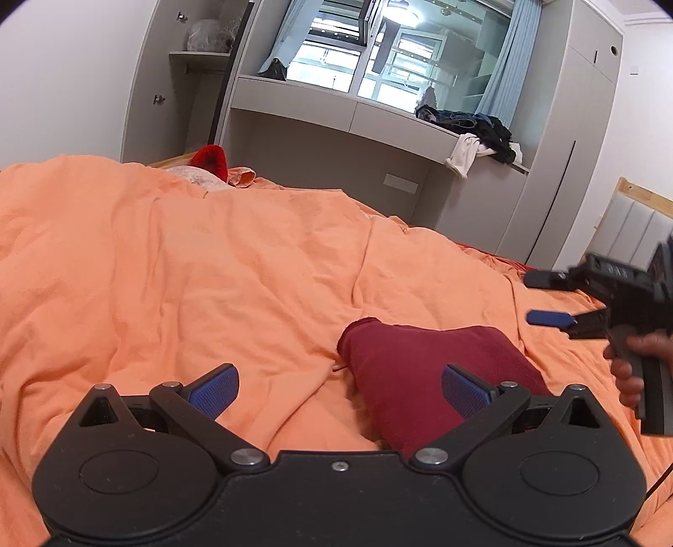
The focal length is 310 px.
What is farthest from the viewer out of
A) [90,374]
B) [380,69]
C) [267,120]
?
[380,69]

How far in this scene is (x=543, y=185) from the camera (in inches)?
67.32

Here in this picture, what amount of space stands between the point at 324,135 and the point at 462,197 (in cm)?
107.3

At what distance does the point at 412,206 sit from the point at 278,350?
2.259m

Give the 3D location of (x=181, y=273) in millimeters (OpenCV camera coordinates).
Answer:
(-203, -21, 368)

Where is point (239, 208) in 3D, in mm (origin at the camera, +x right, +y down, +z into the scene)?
(-216, -174, 633)

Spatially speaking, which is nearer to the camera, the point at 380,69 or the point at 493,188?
the point at 493,188

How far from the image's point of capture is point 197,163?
40.46 inches

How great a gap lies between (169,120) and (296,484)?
7.873 ft

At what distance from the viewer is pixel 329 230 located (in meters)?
0.628

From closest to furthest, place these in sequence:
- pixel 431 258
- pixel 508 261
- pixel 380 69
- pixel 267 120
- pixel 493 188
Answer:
pixel 431 258 → pixel 508 261 → pixel 493 188 → pixel 267 120 → pixel 380 69

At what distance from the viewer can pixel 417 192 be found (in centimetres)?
230.7

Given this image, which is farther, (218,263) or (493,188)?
(493,188)

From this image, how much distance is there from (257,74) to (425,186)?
146.3 centimetres

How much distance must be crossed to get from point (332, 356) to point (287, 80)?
242.2cm

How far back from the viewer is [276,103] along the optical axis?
1.534 meters

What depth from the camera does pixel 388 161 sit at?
2193 millimetres

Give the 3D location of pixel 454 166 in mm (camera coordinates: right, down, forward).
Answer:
(649, -702, 1614)

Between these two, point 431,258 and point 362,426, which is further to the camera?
point 431,258

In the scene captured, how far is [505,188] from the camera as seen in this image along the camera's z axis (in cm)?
173.6

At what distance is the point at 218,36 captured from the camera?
1432mm

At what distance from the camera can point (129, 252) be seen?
36.4 centimetres

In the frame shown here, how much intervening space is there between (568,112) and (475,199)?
0.981 meters
